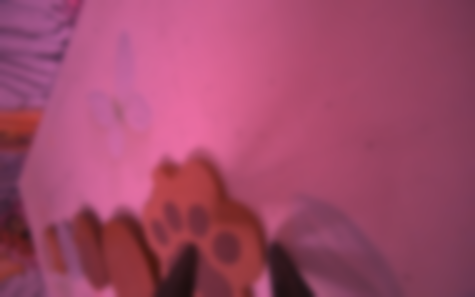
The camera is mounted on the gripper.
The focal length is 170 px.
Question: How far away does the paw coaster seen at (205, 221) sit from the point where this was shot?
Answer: Looks like 0.113 metres.

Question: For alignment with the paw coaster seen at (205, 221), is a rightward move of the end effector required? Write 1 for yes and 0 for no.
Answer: 0

